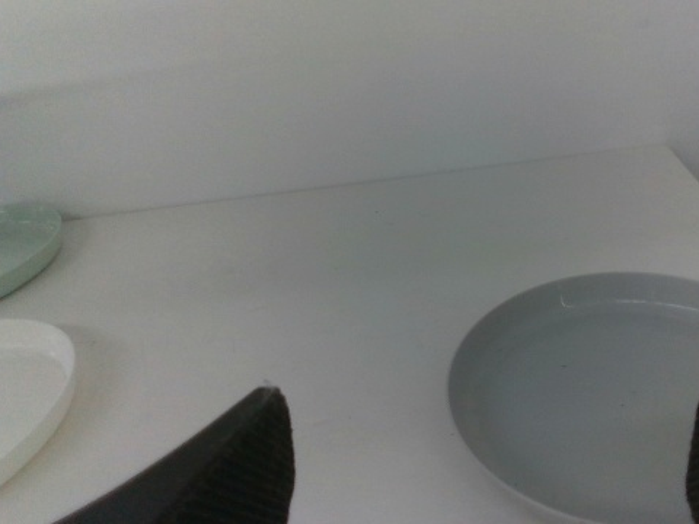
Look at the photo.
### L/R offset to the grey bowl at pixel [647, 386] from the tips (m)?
It's 0.098 m to the right.

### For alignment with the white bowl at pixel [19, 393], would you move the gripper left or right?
Left, I think.

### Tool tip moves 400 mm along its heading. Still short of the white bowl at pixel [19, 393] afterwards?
no

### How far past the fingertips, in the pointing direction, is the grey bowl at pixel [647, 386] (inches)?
That'd be 8.4 in.

